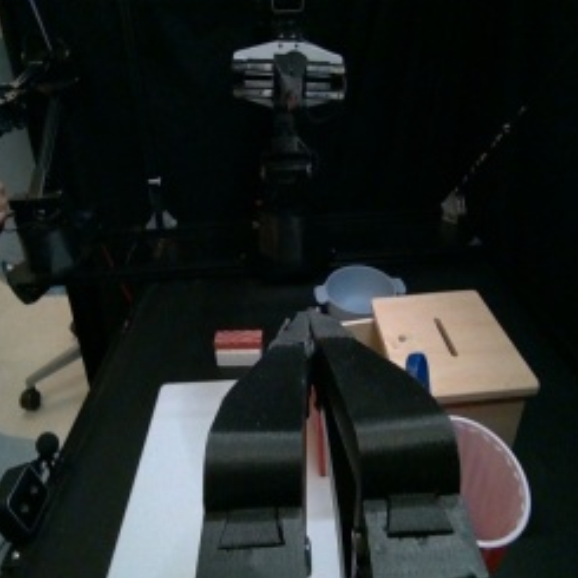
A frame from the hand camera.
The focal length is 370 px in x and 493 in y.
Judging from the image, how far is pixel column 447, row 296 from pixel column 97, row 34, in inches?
approx 31.7in

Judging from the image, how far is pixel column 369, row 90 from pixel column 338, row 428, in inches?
approx 33.6in

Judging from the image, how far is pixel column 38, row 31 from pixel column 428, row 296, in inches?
approx 34.7in

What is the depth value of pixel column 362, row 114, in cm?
About 87.1cm from the camera.

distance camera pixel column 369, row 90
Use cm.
Depth: 85.1cm.

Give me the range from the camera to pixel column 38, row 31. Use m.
It's roughly 0.782m from the lens.

